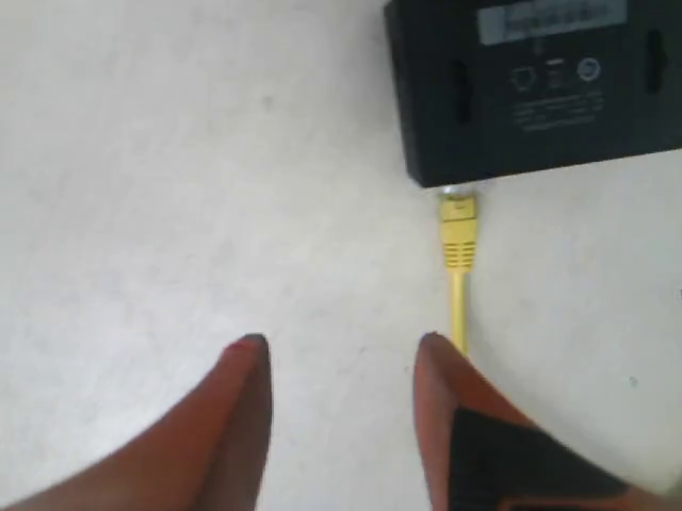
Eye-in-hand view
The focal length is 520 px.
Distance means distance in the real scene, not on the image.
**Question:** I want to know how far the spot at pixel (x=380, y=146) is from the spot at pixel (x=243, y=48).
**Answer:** ~5.1 centimeters

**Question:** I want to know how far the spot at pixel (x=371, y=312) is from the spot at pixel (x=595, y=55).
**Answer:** ~10.5 centimeters

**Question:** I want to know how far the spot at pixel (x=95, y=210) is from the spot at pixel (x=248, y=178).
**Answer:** ~5.0 centimeters

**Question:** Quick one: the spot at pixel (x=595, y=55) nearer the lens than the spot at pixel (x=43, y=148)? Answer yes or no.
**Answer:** yes

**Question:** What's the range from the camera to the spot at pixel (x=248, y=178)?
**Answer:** Somewhere near 17.0 centimeters.

